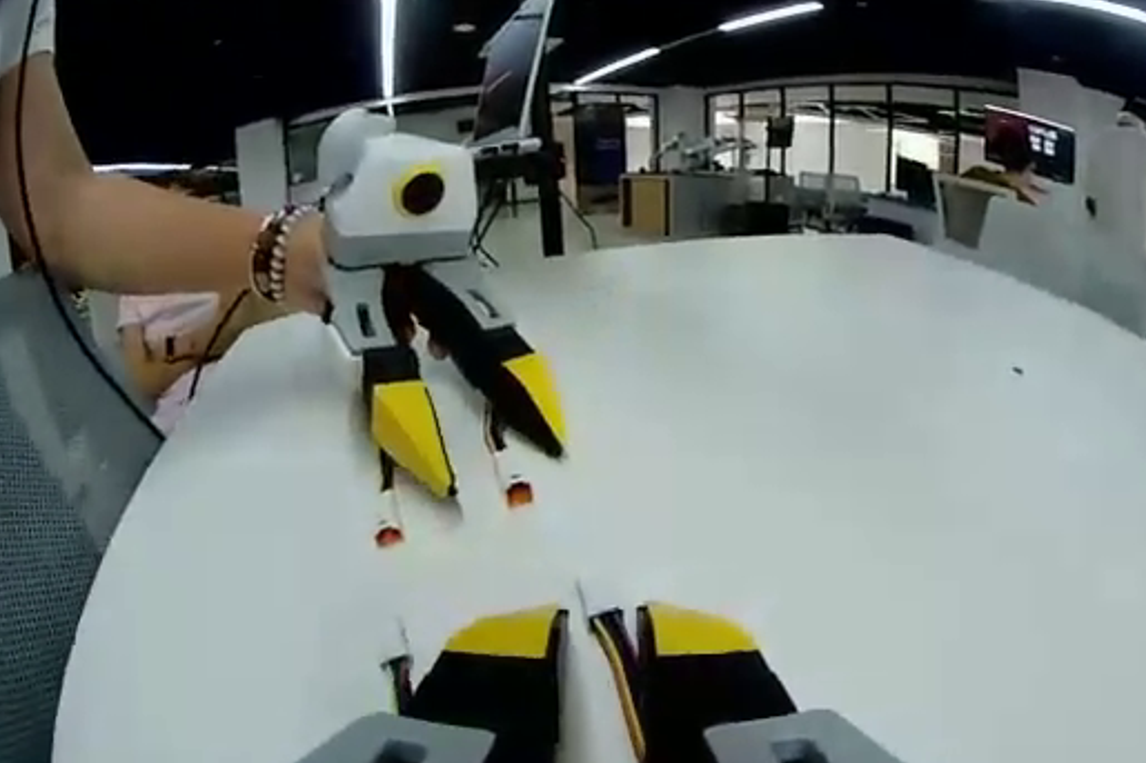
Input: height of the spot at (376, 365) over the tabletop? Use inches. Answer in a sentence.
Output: It's 1.9 inches up.
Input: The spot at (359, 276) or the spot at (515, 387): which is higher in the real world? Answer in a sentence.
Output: It's the spot at (359, 276).
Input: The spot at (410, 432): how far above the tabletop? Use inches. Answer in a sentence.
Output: Its height is 1.2 inches.
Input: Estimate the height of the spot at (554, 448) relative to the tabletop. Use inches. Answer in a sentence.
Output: Its height is 0.0 inches.
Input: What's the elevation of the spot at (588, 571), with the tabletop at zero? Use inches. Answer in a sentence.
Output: It's 0.0 inches up.
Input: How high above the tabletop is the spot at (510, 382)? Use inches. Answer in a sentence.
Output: It's 1.1 inches up.
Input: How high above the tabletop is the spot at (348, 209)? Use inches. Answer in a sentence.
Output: Its height is 4.5 inches.
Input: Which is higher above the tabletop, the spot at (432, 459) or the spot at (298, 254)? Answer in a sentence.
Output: It's the spot at (298, 254).
